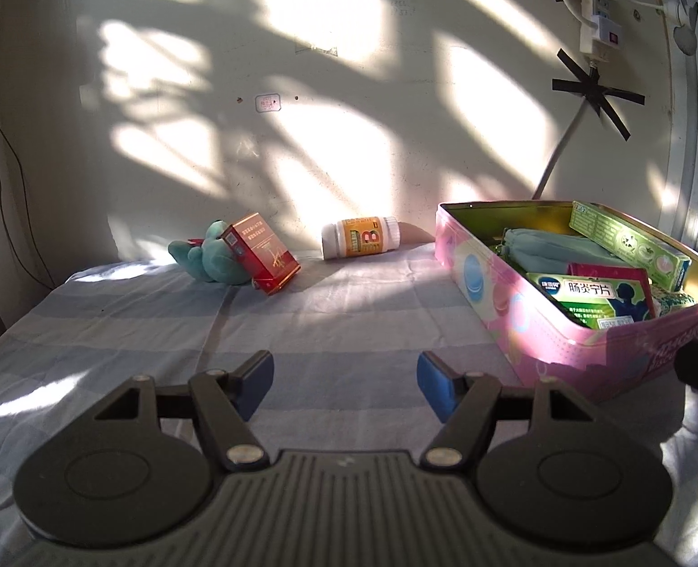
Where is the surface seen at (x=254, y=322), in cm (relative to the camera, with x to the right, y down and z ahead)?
(-9.3, 3.9, 32.5)

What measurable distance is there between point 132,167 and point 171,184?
7.8 centimetres

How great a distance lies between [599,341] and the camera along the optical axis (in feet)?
0.530

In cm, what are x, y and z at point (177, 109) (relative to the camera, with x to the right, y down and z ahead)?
(-24.5, -24.8, 39.0)

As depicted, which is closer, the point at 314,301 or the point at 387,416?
the point at 387,416

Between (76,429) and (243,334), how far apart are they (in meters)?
0.257

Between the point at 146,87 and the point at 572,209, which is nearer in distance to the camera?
the point at 146,87

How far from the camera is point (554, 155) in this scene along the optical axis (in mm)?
432

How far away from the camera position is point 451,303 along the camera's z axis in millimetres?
335

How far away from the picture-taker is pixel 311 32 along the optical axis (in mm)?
350

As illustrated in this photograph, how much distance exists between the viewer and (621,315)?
21.4 cm

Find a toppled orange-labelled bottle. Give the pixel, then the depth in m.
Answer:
(361, 237), 0.440 m

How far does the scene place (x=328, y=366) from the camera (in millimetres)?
264

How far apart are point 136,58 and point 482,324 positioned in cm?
57.7

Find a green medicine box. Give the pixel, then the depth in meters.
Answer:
(587,300), 0.230 meters

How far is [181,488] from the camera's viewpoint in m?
0.048

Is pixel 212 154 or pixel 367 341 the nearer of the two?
pixel 367 341

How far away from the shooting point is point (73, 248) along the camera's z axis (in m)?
0.482

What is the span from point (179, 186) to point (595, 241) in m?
0.596

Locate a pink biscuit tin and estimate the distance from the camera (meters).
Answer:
(510, 305), 0.241 meters
